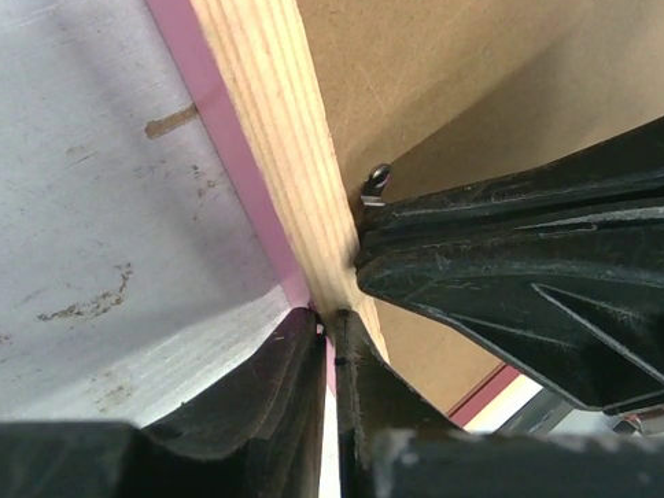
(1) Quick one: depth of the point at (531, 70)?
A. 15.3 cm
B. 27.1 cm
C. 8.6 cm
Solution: A.
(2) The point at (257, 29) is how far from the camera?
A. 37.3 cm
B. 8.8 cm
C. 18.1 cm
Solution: B.
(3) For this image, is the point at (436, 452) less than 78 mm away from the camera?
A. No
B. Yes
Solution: B.
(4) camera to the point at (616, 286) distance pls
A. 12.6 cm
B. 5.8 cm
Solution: A.
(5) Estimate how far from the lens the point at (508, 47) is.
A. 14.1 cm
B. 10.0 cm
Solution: A.
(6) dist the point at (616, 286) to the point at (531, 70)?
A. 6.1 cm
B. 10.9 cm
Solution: A.
